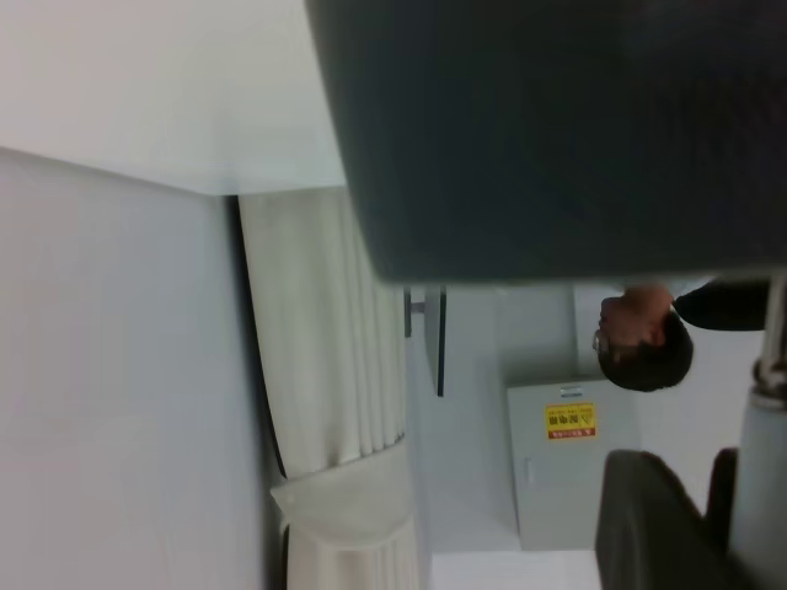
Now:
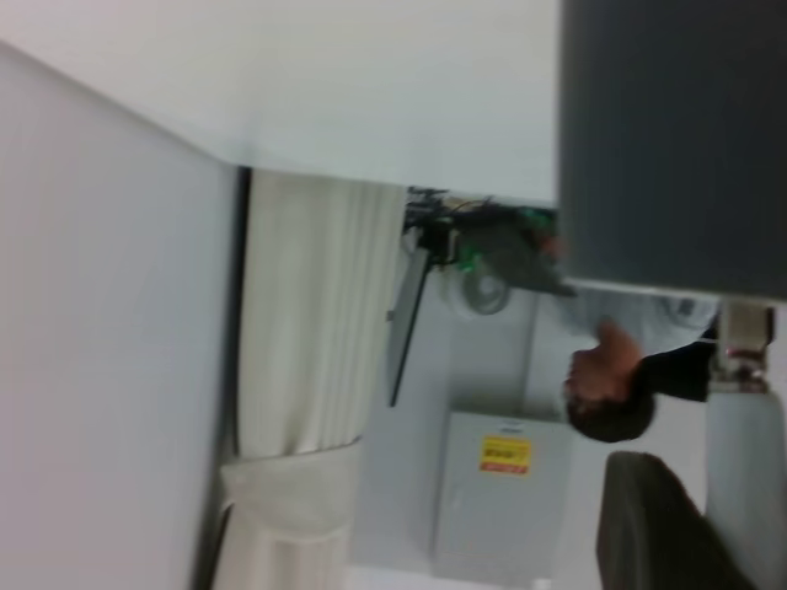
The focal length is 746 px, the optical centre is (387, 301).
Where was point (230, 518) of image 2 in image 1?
[289, 537]
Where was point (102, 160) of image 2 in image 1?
[72, 223]
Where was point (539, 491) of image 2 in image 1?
[611, 449]
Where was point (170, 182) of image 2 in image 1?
[151, 228]
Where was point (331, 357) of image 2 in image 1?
[354, 363]
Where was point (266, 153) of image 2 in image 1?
[243, 178]
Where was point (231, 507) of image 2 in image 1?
[288, 526]
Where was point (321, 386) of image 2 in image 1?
[350, 393]
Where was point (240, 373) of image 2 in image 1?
[270, 396]
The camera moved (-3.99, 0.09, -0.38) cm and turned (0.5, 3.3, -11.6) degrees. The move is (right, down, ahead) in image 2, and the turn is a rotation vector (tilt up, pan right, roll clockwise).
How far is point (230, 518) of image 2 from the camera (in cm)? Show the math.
In image 1: (289, 537)
Lens distortion: small
Corrected for the turn = (289, 537) rotated by (-0.5, -3.3, 11.6) degrees = (198, 518)
Disparity in x = 198 − 230 = -32 px
Pixels from centre = 198 − 387 = -189 px
Depth = (focal length × move right − pixels from centre × move ahead) / disparity = (746 × (-3.99) − (-189) × (-0.38)) / (-32) = (-2976.54 − 71.82) / (-32) = -3048.36 / (-32) = 95.3 cm
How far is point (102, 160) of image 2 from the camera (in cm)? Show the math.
In image 1: (72, 223)
Lens distortion: small
Corrected for the turn = (72, 223) rotated by (-0.5, -3.3, 11.6) degrees = (43, 160)
Disparity in x = 43 − 102 = -59 px
Pixels from centre = 43 − 387 = -344 px
Depth = (focal length × move right − pixels from centre × move ahead) / disparity = (746 × (-3.99) − (-344) × (-0.38)) / (-59) = (-2976.54 − 130.72) / (-59) = -3107.26 / (-59) = 52.7 cm
